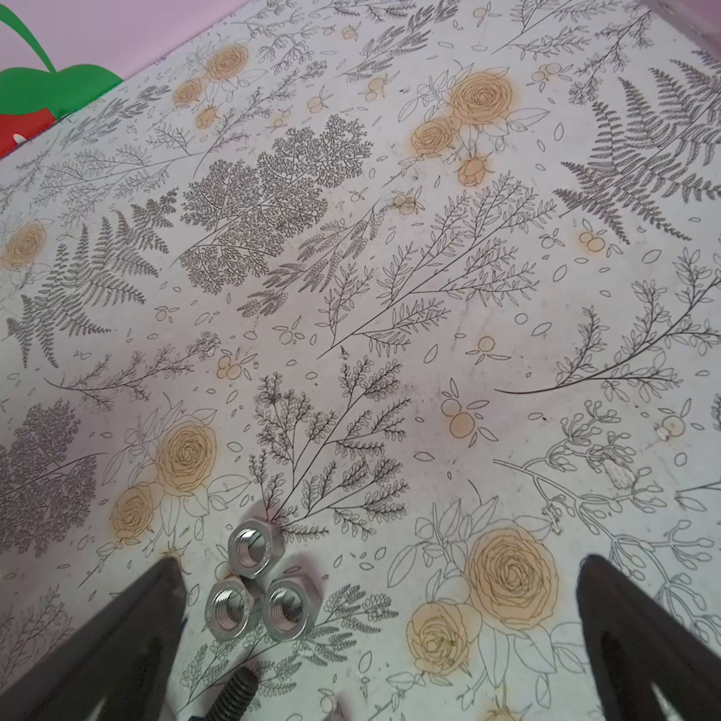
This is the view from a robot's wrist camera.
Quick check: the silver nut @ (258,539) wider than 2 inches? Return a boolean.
false

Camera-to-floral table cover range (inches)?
9.2 inches

